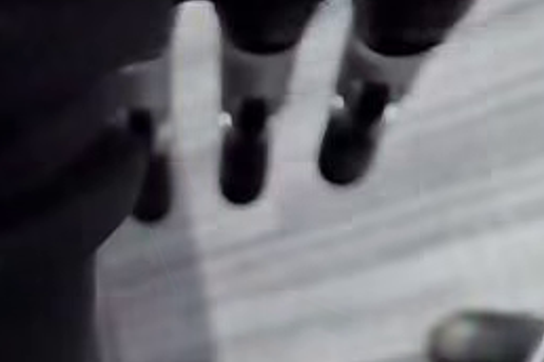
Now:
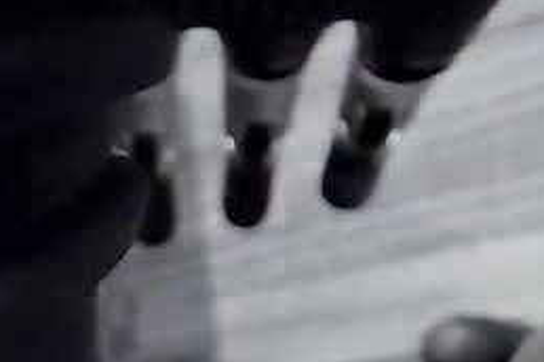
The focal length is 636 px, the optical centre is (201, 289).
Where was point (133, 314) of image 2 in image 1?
[127, 330]
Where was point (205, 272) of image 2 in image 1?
[200, 281]
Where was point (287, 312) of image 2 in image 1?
[287, 318]
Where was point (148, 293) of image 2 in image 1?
[143, 306]
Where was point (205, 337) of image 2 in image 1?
[203, 348]
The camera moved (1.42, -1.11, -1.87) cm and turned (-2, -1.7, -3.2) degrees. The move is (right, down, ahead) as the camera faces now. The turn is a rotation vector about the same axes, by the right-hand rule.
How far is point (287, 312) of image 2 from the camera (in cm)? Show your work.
Match in image 1: (287, 318)
Lens distortion: small
Without the rotation = (287, 318) rotated by (2, 1.7, 3.2) degrees = (305, 301)
Parallax in x = 305 - 287 = 18 px
Pixels from centre = 305 - 201 = 104 px
Depth = (focal length * move right - pixels from centre * move ahead) / parallax = (636 * 1.42 - 104 * (-1.87)) / 18 = (903.12 - (-194.48)) / 18 = 1097.6 / 18 = 61.0 cm
